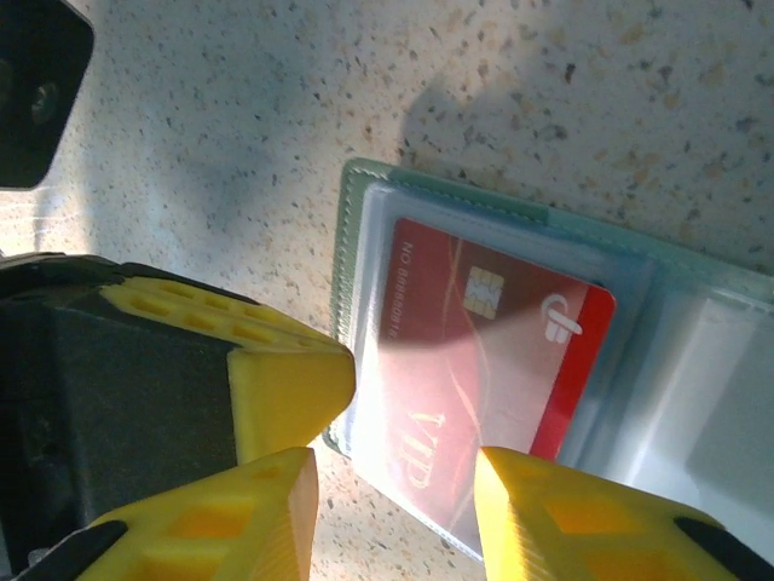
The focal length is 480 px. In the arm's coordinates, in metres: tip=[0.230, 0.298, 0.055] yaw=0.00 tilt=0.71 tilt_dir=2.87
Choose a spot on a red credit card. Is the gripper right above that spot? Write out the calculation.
Red credit card: at (490, 335)
Going straight down, the gripper lands at: (479, 405)
Gap right in the image ≈ 0.003 m
Gap up in the image ≈ 0.020 m
Image right, in the arm's axes = (cos(yaw), sin(yaw)) = (cos(0.00), sin(0.00)) = (1.000, 0.000)
Image up, in the arm's axes = (-sin(yaw), cos(yaw)) = (0.000, 1.000)
Move = gap right × image right + gap up × image up = 0.003 × (1.000, 0.000) + 0.020 × (0.000, 1.000) = (0.003, 0.020) m
Target = tip + move = (0.230, 0.298) + (0.003, 0.020) = (0.233, 0.318) m
Distance to move = √(0.003² + 0.020²) = 0.02022 m
Lined up (within 0.02 m)? 0.02022 ≥ 0.02, so no
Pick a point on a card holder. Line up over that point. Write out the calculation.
Card holder: at (670, 423)
Going straight down, the gripper lands at: (479, 405)
Gap right in the image ≈ 0.040 m
Gap up in the image ≈ 0.008 m, after correcting for the viewing angle (in raw pixels, the point is below the landing spot)
Image right, in the arm's axes = (cos(yaw), sin(yaw)) = (cos(0.00), sin(0.00)) = (1.000, 0.000)
Image up, in the arm's axes = (-sin(yaw), cos(yaw)) = (0.000, 1.000)
Move = gap right × image right + gap up × image up = 0.040 × (1.000, 0.000) + 0.008 × (0.000, 1.000) = (0.040, 0.008) m
Target = tip + move = (0.230, 0.298) + (0.040, 0.008) = (0.270, 0.306) m
Distance to move = √(0.040² + 0.008²) = 0.041 m
Lined up before the move (within 0.02 m)? 0.041 ≥ 0.02, so no
